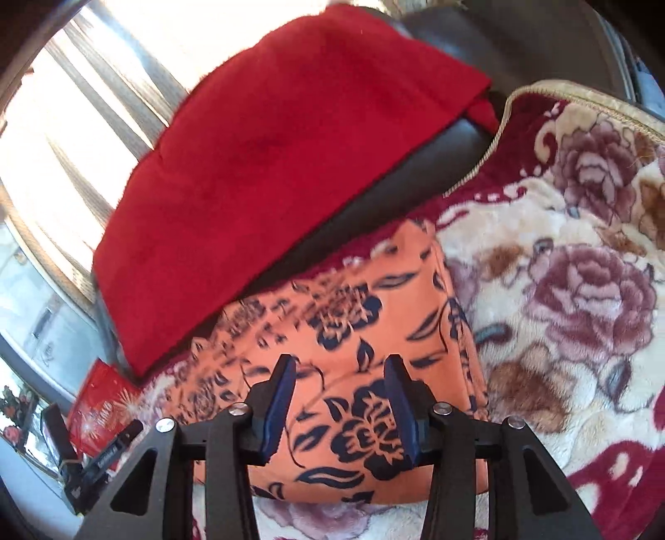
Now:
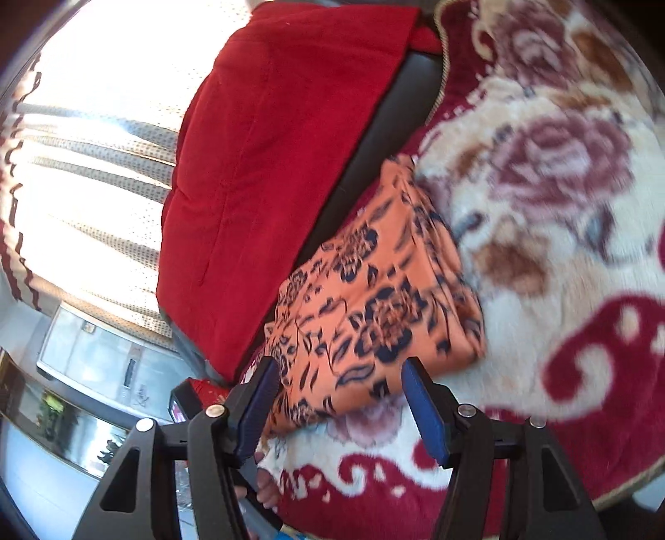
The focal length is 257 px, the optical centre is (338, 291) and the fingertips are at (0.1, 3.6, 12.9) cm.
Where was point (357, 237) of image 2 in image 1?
[349, 296]
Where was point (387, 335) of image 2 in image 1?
[386, 445]
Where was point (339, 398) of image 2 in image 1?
[296, 490]
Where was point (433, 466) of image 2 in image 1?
out of view
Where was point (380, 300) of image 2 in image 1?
[377, 395]
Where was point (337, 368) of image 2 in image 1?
[301, 459]
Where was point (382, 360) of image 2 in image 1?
[375, 474]
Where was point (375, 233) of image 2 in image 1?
[379, 304]
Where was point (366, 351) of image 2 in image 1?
[351, 454]
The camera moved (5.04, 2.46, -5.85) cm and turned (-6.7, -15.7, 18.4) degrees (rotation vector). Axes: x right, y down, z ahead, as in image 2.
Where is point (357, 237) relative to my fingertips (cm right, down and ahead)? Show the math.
In image 1: (349, 296)
Lens distortion: small
Without the rotation = (349, 296) rotated by (6.7, 15.7, -18.4) degrees = (417, 250)
Parallax in x = 417 - 357 = 60 px
Pixels from centre = 417 - 338 = 79 px
Depth = (focal length * move right - pixels from centre * move ahead) / parallax = (257 * 5.04 - 79 * (-5.85)) / 60 = (1295.28 - (-462.15)) / 60 = 1757.43 / 60 = 29.3 cm
Right of the camera = (x - centre x) * depth / focal length = (357 - 338) * 29.3 / 257 = 2.2 cm
Down from the camera = (y - centre y) * depth / focal length = (237 - 291) * 29.3 / 257 = -6.2 cm
From the fingertips = (right, down, depth) - fingertips = (2.2, -6.2, 29.3) - (0.1, 3.6, 12.9) = (2.1, -9.8, 16.4) cm
Between the fingers? no
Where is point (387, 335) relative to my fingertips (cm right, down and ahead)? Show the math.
In image 1: (386, 445)
Lens distortion: too large to triangulate
Estimated depth ~ 17.9 cm
Right of the camera ~ 3.5 cm
Down from the camera ~ 3.2 cm
From the fingertips = (right, down, depth) - fingertips = (3.5, 3.2, 17.9) - (0.1, 3.6, 12.9) = (3.4, -0.4, 5.0) cm
Between the fingers? no
